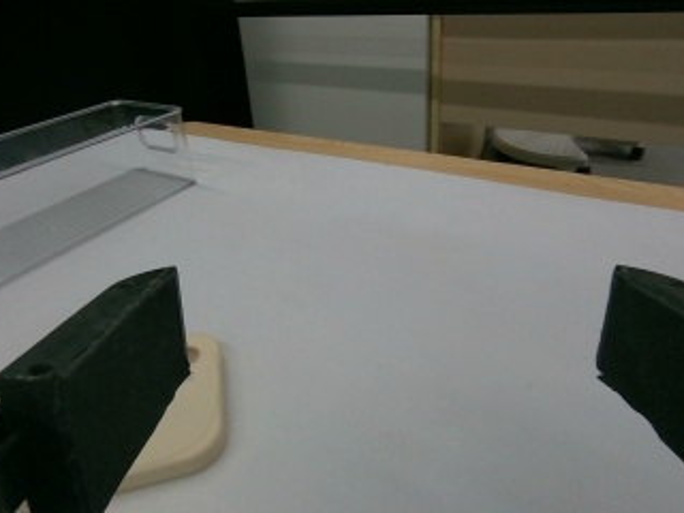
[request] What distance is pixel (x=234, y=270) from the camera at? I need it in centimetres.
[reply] 32.9 cm
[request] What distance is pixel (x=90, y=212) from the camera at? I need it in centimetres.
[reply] 41.1 cm
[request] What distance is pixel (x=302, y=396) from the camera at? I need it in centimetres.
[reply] 22.9 cm
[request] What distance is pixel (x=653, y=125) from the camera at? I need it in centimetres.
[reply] 123.5 cm
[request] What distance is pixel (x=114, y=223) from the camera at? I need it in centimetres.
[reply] 40.2 cm
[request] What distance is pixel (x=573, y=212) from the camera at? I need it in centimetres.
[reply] 35.6 cm
